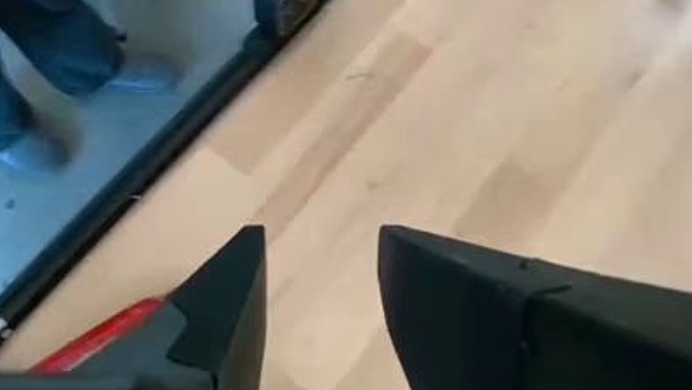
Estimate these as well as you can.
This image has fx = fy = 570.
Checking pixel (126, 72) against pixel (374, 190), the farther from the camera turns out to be pixel (126, 72).
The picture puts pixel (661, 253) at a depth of 44.0 centimeters.
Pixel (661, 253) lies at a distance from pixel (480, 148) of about 14.3 centimeters.
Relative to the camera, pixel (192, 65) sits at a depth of 135.4 centimeters.
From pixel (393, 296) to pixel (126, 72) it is 129.9 centimeters.
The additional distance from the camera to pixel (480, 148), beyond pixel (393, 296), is 35.0 centimeters.
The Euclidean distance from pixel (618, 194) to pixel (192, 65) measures 112.3 centimeters.
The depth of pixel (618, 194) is 45.0 centimeters.
